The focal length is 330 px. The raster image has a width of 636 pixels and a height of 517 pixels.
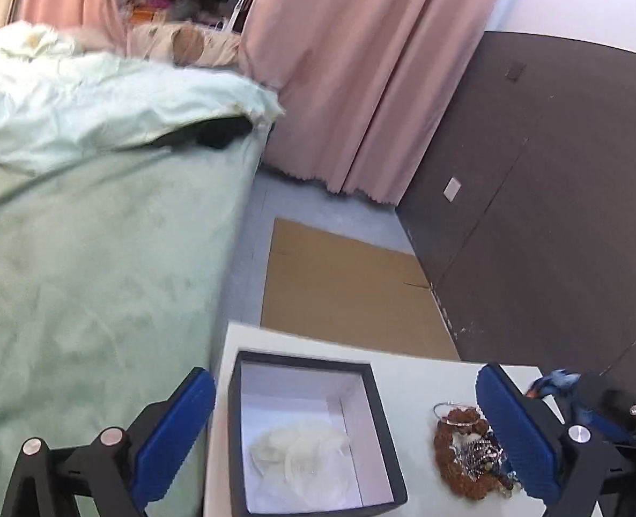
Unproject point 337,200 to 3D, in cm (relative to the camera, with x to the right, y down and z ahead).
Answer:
(10.3, -31.1, 176.5)

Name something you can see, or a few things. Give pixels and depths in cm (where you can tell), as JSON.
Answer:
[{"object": "cream gauze pouch", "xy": [300, 452], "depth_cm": 21.4}, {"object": "dark wall panel", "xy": [587, 204], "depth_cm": 67.9}, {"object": "flat cardboard sheet", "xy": [346, 295], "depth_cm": 115.3}, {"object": "green cover", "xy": [51, 291]}]

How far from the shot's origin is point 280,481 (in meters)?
0.201

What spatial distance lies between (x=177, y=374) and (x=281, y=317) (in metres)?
0.729

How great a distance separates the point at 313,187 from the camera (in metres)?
1.801

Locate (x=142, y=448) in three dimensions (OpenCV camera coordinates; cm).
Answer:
(-4.5, 4.7, 6.4)

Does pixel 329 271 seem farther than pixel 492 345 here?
Yes

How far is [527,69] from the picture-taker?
971mm

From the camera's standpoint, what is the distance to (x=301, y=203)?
159.2cm

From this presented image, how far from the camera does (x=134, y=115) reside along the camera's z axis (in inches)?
19.88

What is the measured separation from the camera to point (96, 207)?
1.230ft

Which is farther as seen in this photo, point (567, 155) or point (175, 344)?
point (567, 155)

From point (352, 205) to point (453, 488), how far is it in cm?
162.1

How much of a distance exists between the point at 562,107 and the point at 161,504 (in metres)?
1.312

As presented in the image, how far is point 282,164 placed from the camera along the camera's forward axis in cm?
165.5

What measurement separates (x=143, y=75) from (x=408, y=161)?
1.336 meters

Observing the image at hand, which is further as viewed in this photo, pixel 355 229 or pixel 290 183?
pixel 290 183

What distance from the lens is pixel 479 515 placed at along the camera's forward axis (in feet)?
0.684
